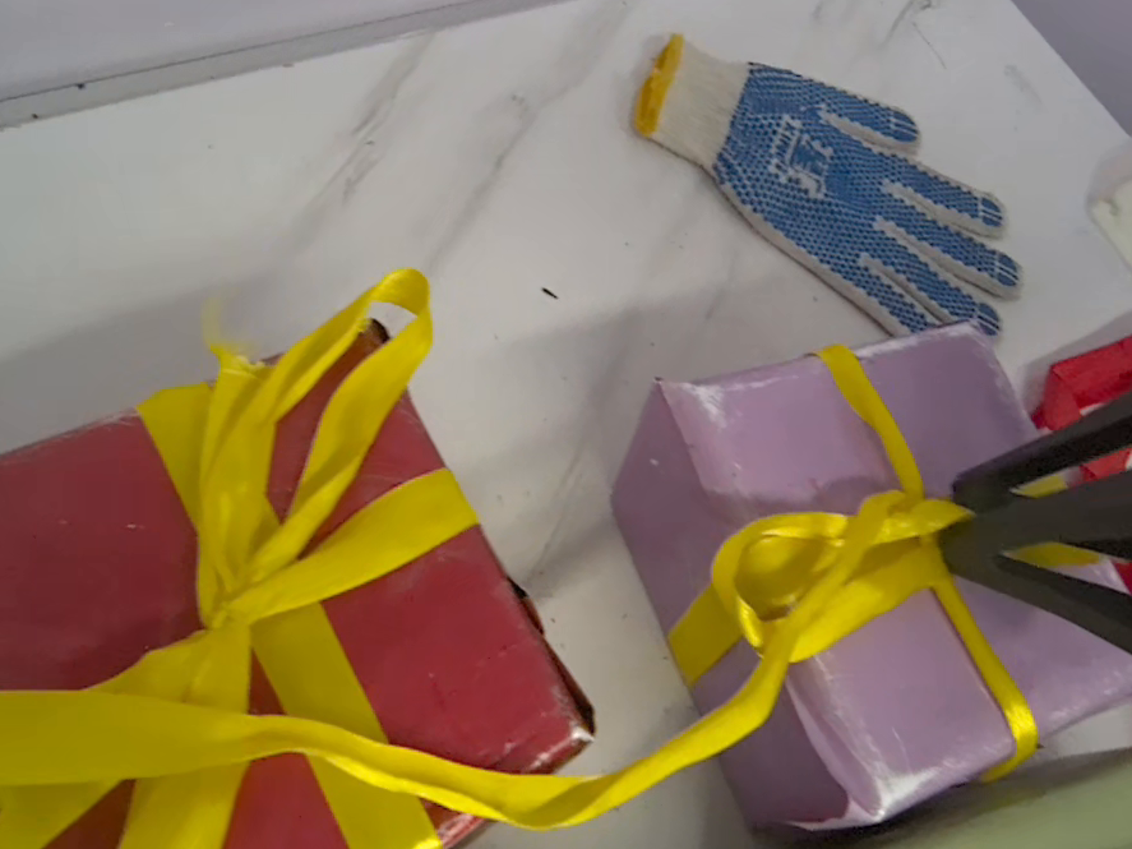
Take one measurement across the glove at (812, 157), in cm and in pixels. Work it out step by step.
Actual size: about 21.1 cm
Edge pixels: (666, 47), (993, 294)
Apparent size = sqrt((993 - 666)^2 + (294 - 47)^2) = 410 px
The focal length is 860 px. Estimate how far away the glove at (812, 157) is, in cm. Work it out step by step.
Distance = focal length * actual size / apparent size = 860 * 21.1 / 410 = 44.3 cm
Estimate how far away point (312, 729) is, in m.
0.202
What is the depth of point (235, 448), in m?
0.226
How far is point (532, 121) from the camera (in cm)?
42.2
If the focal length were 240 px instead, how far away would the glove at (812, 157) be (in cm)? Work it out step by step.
Distance = focal length * actual size / apparent size = 240 * 21.1 / 410 = 12.4 cm
